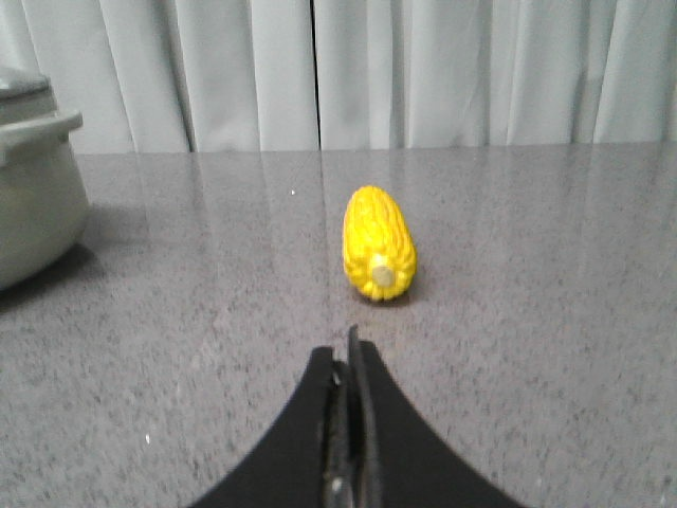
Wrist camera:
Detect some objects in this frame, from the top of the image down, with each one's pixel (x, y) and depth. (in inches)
- gray pot with lid: [44, 205], 15.3 in
- yellow corn cob: [380, 260], 13.3 in

